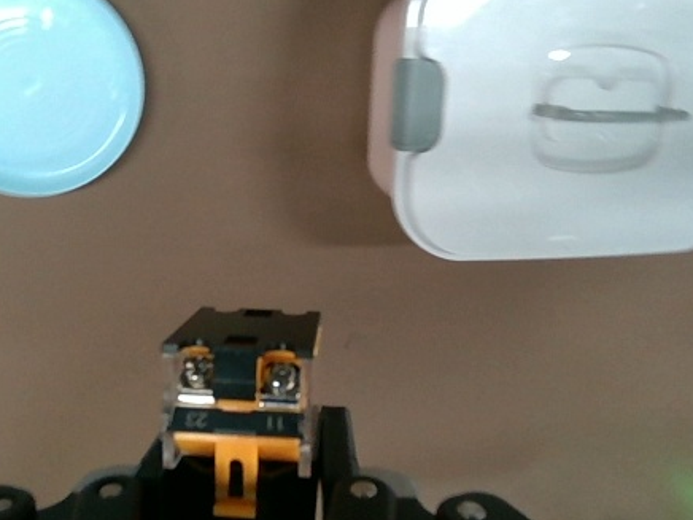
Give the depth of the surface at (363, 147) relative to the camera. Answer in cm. I'd say 60.0 cm.
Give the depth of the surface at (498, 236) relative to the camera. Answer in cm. I'd say 49.5 cm.
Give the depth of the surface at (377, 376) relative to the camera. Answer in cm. I'd say 68.3 cm.
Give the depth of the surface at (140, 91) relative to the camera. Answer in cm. I'd say 51.1 cm.
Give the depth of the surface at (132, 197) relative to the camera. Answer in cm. I'd say 54.9 cm.
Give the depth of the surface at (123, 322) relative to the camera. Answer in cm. I'd say 58.1 cm.
